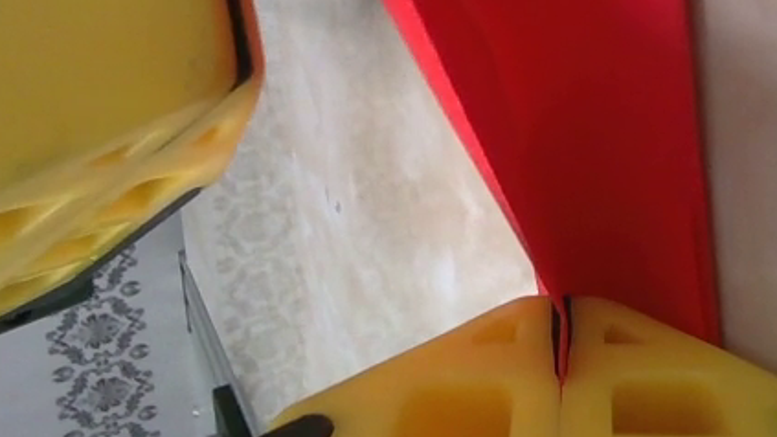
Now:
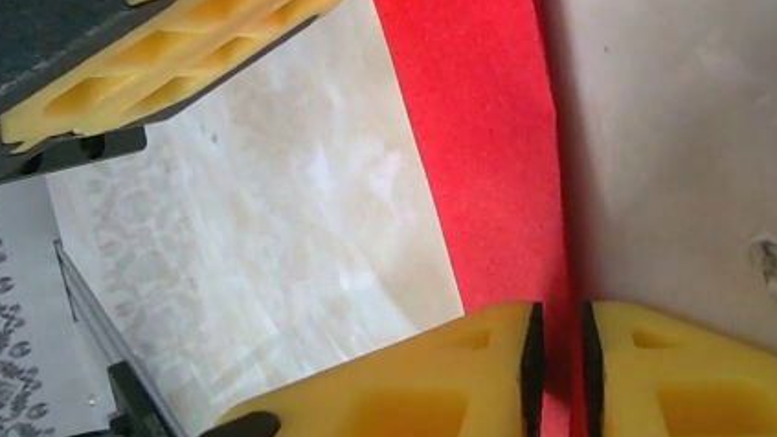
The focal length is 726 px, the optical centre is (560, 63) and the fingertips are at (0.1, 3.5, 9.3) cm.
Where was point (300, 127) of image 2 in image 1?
[428, 225]
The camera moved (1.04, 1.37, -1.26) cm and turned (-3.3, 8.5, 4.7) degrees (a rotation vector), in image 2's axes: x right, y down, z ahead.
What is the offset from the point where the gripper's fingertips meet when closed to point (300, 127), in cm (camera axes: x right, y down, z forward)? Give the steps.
Match in image 1: (428, 225)
Lens distortion: small
Corrected for the turn = (428, 225) rotated by (3.3, -8.5, -4.7) degrees = (328, 202)
Disparity in y = 202 − 127 = 75 px
Pixels from centre = 202 − 63 = 139 px
Depth = (focal length × move down − pixels from centre × move ahead) / disparity = (726 × 1.37 − 139 × (-1.26)) / 75 = (994.62 − (-175.14)) / 75 = 1169.76 / 75 = 15.6 cm
Right of the camera = (x − centre x) × depth / focal length = (300 − 560) × 15.6 / 726 = -5.6 cm
Down from the camera = (y − centre y) × depth / focal length = (127 − 63) × 15.6 / 726 = 1.4 cm
From the fingertips = (right, down, depth) − fingertips = (-5.6, 1.4, 15.6) − (0.1, 3.5, 9.3) = (-5.7, -2.1, 6.3) cm
Is that point where the fingertips would close? no
